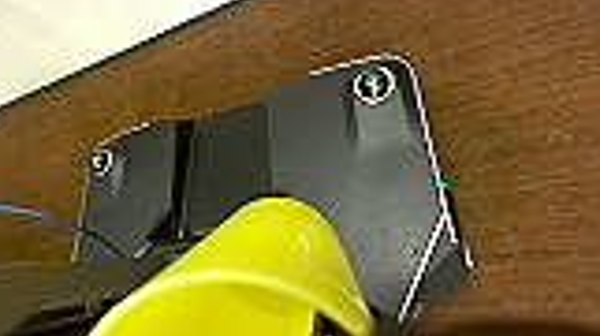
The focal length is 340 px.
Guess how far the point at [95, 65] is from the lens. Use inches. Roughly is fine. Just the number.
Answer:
44
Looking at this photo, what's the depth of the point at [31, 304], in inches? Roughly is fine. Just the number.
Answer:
8
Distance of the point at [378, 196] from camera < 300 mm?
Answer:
No
